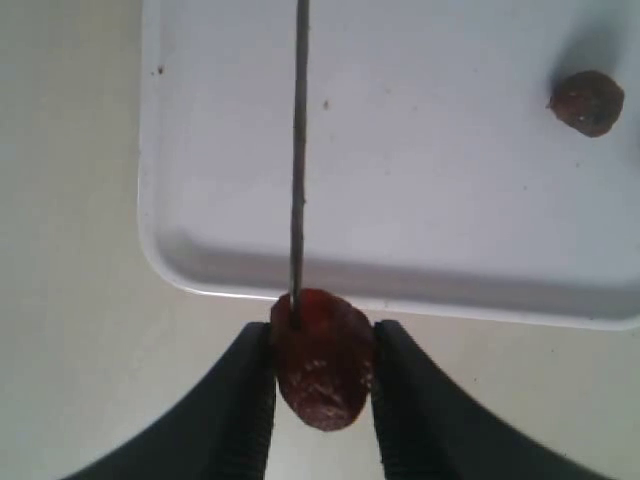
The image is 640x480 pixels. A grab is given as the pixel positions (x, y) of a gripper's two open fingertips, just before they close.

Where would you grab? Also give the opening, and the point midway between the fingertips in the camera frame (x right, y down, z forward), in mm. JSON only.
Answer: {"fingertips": [[561, 157], [593, 44]], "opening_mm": 49, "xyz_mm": [112, -51, 216]}

